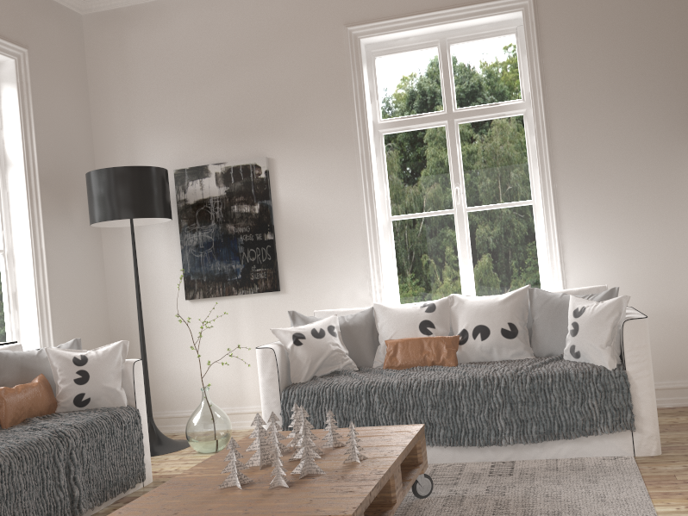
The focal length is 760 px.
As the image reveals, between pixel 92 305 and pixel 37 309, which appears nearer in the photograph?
pixel 37 309

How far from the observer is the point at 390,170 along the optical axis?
17.0 ft

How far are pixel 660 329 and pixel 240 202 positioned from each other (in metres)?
2.80

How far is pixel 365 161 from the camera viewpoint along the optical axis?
5.02 metres

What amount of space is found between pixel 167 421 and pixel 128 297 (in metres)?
0.91

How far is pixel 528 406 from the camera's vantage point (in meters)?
3.57

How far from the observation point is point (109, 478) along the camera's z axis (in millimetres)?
3574

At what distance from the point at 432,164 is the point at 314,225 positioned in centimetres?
89

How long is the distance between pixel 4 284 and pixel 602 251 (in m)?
3.68

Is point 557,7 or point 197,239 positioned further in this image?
point 197,239

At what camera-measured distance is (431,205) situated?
5.10 meters

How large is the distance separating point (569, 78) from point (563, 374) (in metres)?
2.02

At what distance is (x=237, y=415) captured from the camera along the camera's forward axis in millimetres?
5229

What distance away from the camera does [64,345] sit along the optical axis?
157 inches

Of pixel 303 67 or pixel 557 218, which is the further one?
pixel 303 67

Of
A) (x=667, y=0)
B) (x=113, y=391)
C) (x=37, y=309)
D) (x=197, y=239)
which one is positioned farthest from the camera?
(x=197, y=239)

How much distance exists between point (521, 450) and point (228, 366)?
2327 millimetres

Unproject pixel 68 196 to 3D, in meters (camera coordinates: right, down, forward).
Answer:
(-1.84, -0.41, 5.19)

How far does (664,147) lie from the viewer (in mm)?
4507

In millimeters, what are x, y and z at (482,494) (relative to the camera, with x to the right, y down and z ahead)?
(572, 975, 3134)

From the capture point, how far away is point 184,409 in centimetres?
534

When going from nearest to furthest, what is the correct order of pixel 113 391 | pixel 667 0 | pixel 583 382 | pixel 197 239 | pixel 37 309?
pixel 583 382 < pixel 113 391 < pixel 667 0 < pixel 37 309 < pixel 197 239

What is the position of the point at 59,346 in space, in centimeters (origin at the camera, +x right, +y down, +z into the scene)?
(-145, 45, 396)
